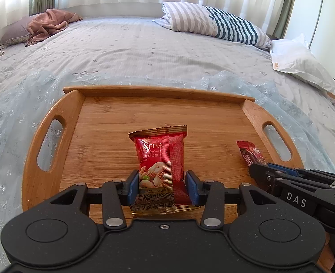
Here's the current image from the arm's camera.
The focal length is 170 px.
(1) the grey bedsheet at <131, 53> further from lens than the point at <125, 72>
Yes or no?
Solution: yes
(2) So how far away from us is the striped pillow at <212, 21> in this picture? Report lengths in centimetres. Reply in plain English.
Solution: From where the picture was taken, the striped pillow at <212, 21> is about 89.7 centimetres away.
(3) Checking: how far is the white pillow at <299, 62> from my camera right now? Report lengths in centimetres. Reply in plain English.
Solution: The depth of the white pillow at <299, 62> is 64.0 centimetres.
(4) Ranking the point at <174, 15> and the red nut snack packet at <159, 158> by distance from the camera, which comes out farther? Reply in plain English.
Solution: Of the point at <174, 15> and the red nut snack packet at <159, 158>, the one sitting further away is the point at <174, 15>.
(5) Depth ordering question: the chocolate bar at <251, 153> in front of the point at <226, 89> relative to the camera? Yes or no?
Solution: yes
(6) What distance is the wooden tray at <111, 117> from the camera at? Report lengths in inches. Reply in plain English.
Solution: The camera sees the wooden tray at <111, 117> at a depth of 9.3 inches.
